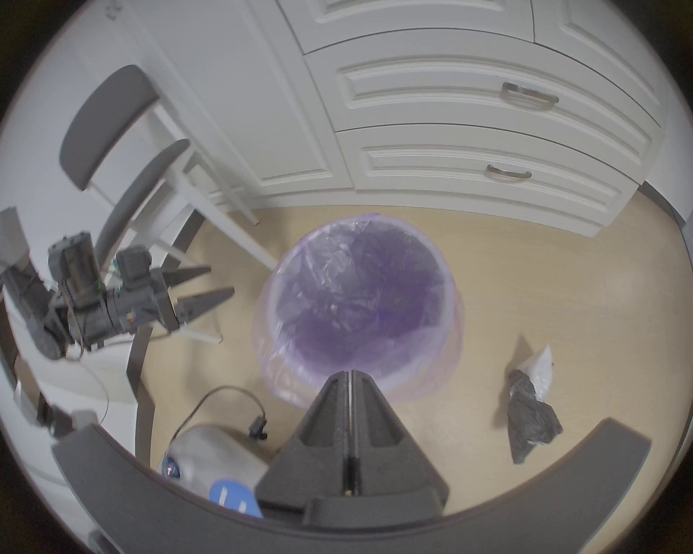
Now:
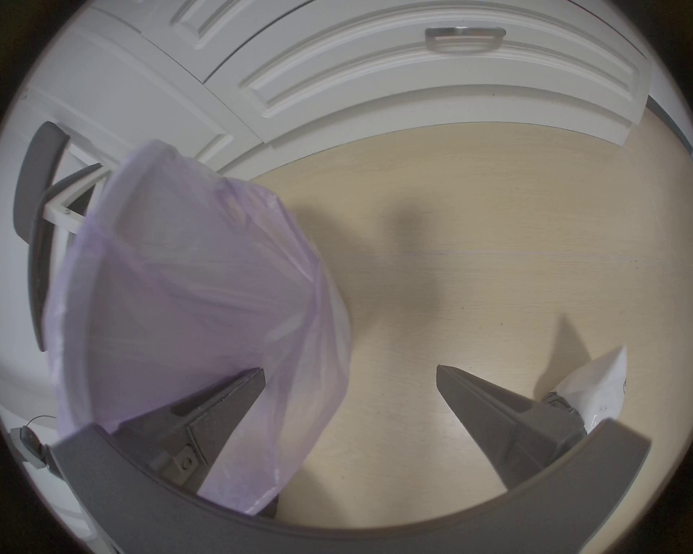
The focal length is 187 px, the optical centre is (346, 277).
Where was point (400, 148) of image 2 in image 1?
[445, 224]
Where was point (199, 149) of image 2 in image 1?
[295, 171]
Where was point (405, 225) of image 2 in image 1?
hidden
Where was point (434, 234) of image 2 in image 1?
[459, 282]
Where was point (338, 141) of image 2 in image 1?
[405, 204]
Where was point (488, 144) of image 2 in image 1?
[497, 233]
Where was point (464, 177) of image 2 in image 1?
[480, 252]
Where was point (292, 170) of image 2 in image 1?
[366, 212]
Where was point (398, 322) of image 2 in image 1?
hidden
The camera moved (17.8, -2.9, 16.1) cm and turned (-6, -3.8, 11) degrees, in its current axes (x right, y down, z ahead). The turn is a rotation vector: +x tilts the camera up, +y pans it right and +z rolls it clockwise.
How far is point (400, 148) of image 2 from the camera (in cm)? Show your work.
In image 1: (445, 224)
Lens distortion: too large to triangulate
Depth by eye ≈ 28.0 cm
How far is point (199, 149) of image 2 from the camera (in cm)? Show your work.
In image 1: (295, 171)
Lens distortion: too large to triangulate
Depth by eye ≈ 32.9 cm
